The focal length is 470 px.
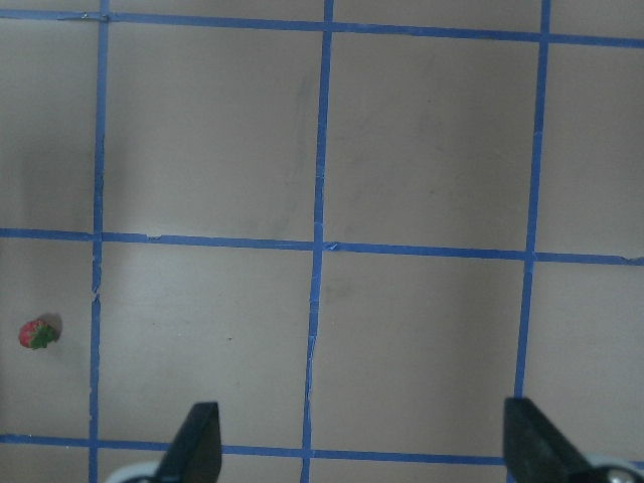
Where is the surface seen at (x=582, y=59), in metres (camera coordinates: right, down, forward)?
(0.282, -0.200, 0.508)

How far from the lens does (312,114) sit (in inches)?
20.09

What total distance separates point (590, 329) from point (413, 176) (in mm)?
266

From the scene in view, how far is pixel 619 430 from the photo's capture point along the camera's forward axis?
0.533 metres

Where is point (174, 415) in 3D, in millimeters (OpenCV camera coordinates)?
(-169, 195, 529)

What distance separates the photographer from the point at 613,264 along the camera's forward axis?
0.522 metres

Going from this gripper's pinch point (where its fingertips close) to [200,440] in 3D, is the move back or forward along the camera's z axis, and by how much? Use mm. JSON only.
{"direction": "back", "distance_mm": 36}

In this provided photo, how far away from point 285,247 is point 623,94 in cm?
40.8

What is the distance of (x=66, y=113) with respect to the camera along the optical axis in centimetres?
50.8

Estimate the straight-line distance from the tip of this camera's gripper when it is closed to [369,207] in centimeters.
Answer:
37.2

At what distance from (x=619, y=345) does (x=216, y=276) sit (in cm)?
46.1

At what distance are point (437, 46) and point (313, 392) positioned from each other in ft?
1.334

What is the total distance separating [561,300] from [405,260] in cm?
18.3

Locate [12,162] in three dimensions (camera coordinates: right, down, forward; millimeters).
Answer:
(-341, -89, 510)

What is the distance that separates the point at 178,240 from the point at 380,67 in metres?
0.292

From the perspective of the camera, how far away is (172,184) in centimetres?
51.4

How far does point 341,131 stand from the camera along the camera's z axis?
0.512m

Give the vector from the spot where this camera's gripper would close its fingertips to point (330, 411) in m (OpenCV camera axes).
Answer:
(-0.004, 0.133, 0.370)

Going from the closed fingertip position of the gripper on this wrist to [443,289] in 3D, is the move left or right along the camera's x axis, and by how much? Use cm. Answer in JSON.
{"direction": "right", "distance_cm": 12.2}

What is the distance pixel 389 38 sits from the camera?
1.659 feet

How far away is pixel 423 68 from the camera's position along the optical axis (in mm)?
508

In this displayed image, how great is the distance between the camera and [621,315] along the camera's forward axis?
52.6cm
